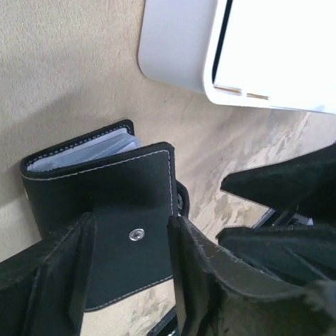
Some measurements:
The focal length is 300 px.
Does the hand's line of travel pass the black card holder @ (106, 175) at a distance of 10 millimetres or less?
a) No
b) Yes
a

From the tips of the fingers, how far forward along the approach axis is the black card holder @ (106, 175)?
14 millimetres.

